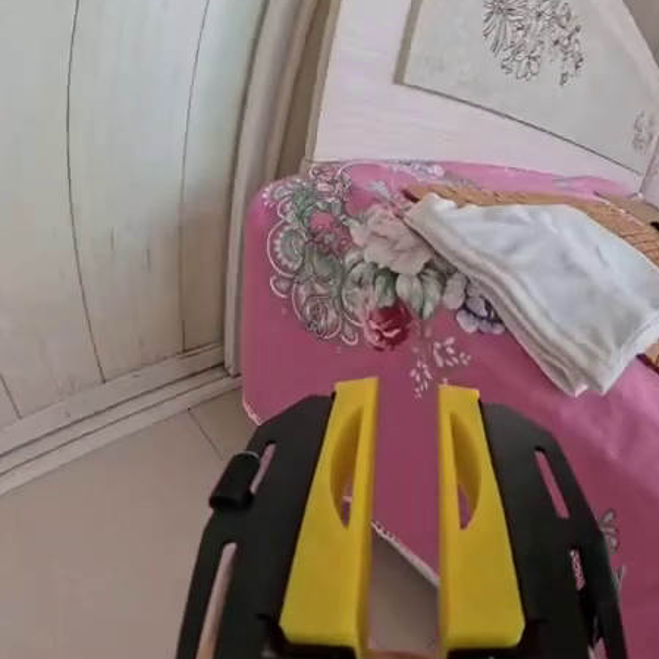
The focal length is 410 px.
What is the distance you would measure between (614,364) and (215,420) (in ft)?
2.656

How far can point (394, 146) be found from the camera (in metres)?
0.621

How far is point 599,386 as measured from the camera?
266 mm

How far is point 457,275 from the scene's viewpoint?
375 millimetres

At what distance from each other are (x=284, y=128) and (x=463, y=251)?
17.53 inches

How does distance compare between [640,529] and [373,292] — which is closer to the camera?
[640,529]

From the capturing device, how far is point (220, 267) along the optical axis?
32.89 inches

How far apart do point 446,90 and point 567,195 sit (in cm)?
47.0

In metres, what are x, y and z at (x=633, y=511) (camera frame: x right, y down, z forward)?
(0.236, 0.142, 0.244)

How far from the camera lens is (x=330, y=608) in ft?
0.194

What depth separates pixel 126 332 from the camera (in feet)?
2.533

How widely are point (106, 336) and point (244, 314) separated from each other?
33.7cm

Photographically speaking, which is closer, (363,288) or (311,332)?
(363,288)

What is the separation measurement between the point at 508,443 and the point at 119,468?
84.9 cm

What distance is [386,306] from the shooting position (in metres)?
0.404

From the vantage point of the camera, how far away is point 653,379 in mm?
293

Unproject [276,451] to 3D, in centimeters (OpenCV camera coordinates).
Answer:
(-1.3, 2.8, 9.4)

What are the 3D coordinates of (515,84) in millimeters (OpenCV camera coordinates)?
(344, -506, 698)

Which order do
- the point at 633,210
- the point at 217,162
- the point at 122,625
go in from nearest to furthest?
1. the point at 122,625
2. the point at 217,162
3. the point at 633,210

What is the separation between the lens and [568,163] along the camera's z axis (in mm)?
1041

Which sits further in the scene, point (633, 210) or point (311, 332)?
point (633, 210)

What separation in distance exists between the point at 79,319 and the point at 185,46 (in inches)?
18.68

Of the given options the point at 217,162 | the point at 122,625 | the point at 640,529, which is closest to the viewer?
the point at 640,529
